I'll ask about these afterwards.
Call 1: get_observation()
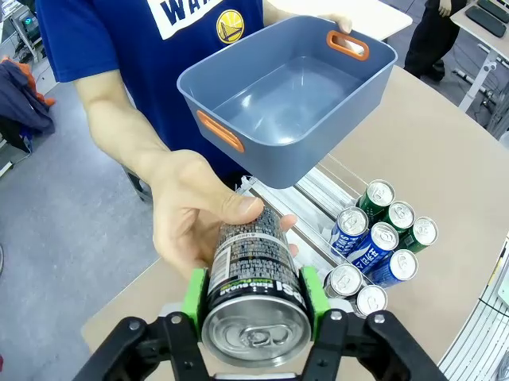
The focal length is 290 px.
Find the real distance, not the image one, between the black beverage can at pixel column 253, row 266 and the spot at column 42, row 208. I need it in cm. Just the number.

215.7

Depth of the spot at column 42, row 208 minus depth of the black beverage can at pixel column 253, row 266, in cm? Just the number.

152.1

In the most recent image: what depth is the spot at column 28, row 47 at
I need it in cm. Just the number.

251.8

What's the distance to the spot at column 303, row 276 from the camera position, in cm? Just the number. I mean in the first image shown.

13.5

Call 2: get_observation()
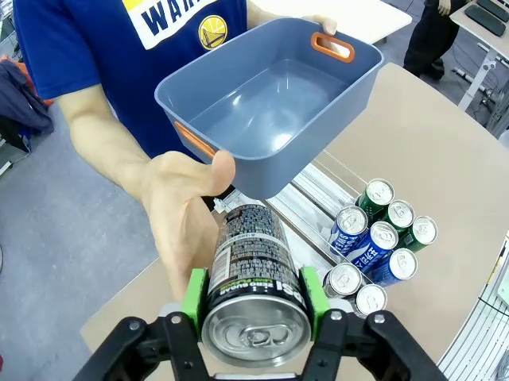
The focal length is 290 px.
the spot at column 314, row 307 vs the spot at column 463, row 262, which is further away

spot at column 463, row 262

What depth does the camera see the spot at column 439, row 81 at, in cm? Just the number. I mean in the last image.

198.2

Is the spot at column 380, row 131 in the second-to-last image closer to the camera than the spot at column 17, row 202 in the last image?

yes

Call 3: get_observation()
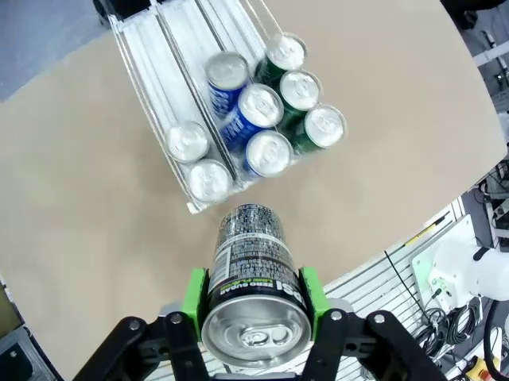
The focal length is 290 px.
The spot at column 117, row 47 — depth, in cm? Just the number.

42.5

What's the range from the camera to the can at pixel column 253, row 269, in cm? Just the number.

12.4

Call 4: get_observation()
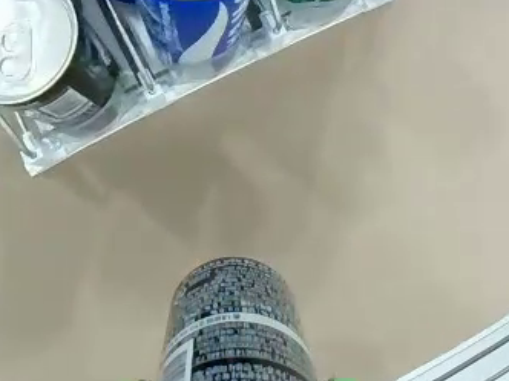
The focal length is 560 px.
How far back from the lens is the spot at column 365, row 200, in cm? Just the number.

33.2

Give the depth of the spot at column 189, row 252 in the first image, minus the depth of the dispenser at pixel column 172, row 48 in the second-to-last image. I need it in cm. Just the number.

-21.2

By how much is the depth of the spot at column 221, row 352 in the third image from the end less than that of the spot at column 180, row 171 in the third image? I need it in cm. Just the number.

32.0

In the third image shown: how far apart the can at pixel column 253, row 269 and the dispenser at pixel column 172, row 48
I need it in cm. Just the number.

44.0

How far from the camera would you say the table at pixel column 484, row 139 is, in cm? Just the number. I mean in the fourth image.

33.9

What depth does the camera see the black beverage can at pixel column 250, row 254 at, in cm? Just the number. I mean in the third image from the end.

13.5

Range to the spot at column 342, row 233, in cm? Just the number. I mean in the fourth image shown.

33.0

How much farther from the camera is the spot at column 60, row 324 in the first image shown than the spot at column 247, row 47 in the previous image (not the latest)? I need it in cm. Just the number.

84.0

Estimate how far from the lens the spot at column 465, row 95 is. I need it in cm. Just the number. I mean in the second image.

134.1

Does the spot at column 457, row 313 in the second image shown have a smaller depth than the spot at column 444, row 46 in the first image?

yes

